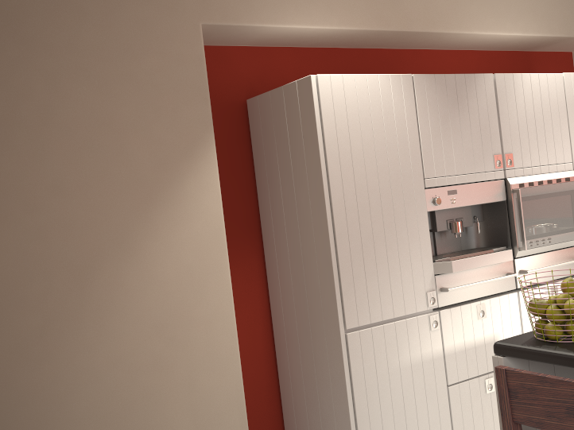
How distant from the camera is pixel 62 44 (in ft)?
10.4

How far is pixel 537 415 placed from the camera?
7.43 ft

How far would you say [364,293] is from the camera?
141 inches

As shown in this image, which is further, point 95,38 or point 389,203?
point 389,203

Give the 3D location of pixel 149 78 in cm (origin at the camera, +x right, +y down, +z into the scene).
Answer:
(-65, -65, 337)

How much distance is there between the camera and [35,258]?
309cm

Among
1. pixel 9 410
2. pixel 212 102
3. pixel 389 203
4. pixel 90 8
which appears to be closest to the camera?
pixel 9 410

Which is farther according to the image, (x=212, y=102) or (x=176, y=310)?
(x=212, y=102)

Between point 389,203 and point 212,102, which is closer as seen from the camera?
point 389,203

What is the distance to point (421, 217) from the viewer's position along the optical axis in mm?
3788

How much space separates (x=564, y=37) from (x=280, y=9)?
2.35 meters

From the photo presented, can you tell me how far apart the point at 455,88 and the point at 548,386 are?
2.15m

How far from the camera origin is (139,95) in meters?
3.34

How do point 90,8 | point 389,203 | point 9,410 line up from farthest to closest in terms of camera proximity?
point 389,203 > point 90,8 > point 9,410

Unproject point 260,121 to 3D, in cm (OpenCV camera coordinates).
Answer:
(-15, -53, 397)

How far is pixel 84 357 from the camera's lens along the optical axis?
317 cm

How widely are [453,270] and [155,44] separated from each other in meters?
1.95

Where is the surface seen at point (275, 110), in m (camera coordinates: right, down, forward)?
(-0.06, -0.56, 3.81)

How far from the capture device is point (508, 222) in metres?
4.13

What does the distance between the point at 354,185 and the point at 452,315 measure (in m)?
0.96

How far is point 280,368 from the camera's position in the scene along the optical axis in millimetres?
4093

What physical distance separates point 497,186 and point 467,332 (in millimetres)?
871

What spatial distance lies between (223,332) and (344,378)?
0.64 meters
